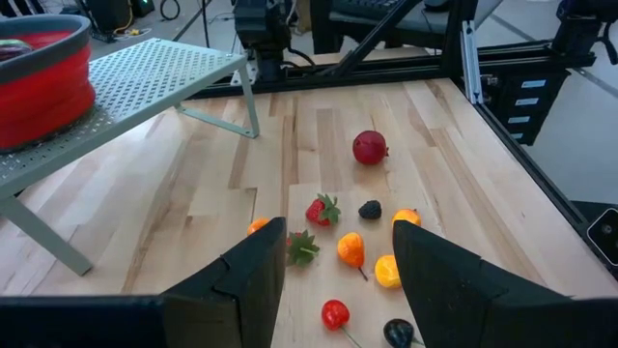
Prompt: I wonder if the surface at (290,144) is further away from the camera than the surface at (255,268). Return a boolean.
Response: true

Prompt: What's the range from the camera to the surface at (263,149) in centimeters? Number only.
Response: 49.7

Prompt: Is it the case that the surface at (500,137) lies farther from the camera than the surface at (537,124)? Return a boolean.
Response: false

Prompt: Is the surface at (35,257) in front of the surface at (401,65), as seen from the camera? Return a boolean.
Response: true

Prompt: Say how far the surface at (255,268) is from the surface at (537,124). (in centimeters) Number only.
Response: 82.2

